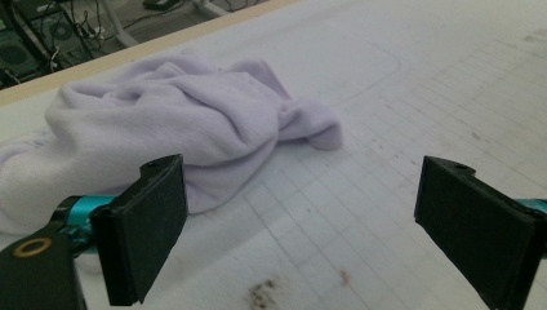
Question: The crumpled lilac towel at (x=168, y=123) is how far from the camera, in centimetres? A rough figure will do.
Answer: Approx. 18 centimetres.

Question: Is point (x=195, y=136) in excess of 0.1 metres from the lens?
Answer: Yes.

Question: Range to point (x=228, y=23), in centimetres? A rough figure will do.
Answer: Approx. 43 centimetres.

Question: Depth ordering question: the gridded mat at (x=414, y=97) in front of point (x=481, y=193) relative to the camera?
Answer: No.

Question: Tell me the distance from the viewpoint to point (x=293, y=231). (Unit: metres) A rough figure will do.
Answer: Approx. 0.21 metres.

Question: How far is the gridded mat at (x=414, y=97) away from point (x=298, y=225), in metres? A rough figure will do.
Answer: Approx. 0.20 metres.

